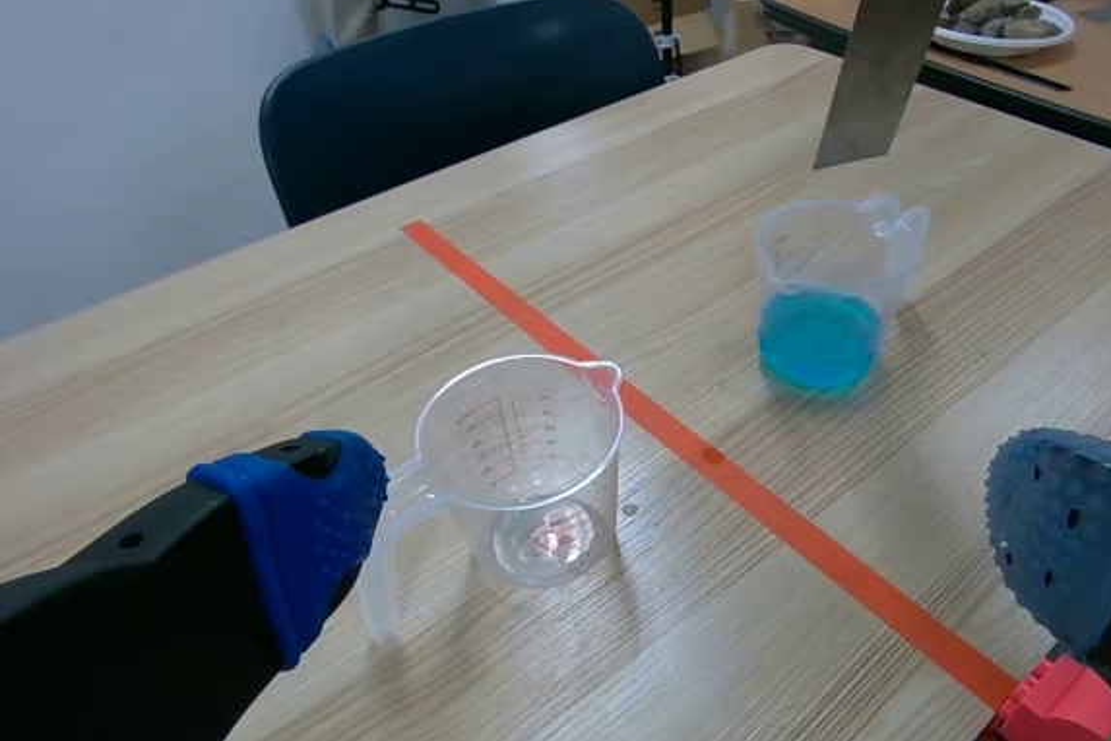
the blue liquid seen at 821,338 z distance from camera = 44 centimetres
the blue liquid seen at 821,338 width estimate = 7 centimetres
